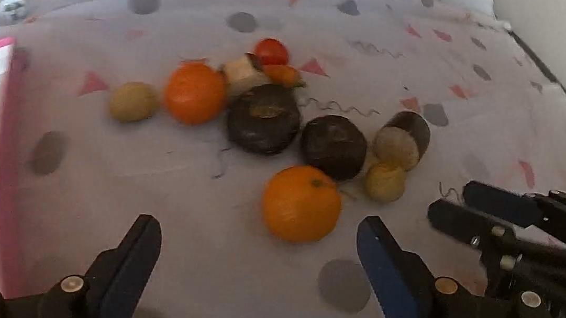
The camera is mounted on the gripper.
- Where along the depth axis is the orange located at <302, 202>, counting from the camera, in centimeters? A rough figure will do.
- about 15 cm
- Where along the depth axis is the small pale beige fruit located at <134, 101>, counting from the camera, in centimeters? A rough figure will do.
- about 19 cm
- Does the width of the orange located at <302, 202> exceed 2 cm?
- yes
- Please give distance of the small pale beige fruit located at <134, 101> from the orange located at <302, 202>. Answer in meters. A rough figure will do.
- about 0.12 m
